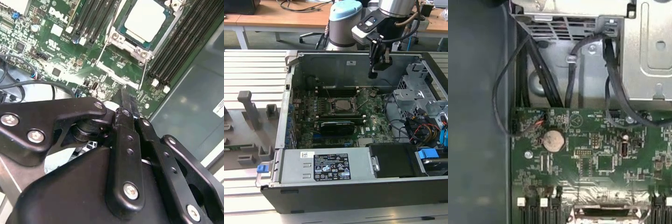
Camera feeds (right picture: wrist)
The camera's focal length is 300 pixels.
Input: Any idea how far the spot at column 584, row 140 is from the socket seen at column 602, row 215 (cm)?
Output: 7.4
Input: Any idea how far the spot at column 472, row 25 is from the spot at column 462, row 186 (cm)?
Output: 10.1
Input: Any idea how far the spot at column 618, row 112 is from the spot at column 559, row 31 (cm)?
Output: 9.0
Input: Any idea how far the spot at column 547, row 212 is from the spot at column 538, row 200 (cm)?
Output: 1.9
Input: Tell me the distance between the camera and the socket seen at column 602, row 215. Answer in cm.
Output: 27.6
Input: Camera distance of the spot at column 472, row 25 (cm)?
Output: 20.3
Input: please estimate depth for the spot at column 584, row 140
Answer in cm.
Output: 28.1
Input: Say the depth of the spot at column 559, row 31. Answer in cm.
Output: 24.6
